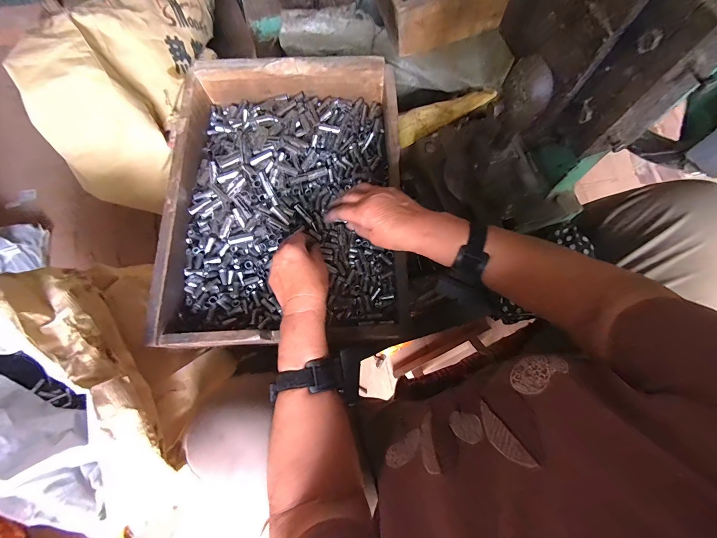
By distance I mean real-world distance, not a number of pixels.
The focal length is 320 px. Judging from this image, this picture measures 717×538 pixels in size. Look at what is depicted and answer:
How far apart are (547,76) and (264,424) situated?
19.87 inches

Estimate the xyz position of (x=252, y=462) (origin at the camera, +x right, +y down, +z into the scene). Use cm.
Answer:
(-12.3, 22.3, 37.3)

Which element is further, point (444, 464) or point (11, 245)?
point (11, 245)

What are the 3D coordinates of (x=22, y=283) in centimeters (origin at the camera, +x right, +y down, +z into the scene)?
(-42.7, 1.9, 41.1)

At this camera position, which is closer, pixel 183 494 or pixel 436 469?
pixel 436 469

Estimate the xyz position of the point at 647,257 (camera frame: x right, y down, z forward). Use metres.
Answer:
(0.478, -0.019, 0.535)

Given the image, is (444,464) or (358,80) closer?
(444,464)

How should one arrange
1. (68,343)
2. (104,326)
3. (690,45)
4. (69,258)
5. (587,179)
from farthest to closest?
(587,179) → (69,258) → (104,326) → (68,343) → (690,45)

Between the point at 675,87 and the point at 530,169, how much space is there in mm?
261

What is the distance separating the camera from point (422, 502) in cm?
27.3

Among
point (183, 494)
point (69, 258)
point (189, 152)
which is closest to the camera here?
point (189, 152)

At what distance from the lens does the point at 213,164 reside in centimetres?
50.3

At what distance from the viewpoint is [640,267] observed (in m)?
0.552

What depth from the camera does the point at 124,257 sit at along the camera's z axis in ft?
3.222

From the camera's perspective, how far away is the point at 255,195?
50.4 cm

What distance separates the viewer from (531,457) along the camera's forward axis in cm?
25.3

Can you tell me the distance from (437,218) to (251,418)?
1.114 ft

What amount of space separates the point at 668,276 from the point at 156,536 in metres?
1.166

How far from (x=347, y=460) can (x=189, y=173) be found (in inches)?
18.03

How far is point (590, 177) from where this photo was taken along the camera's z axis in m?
1.102

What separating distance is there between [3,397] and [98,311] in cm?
28.7

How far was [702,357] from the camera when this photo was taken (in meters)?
0.262

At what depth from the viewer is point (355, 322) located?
0.480 m
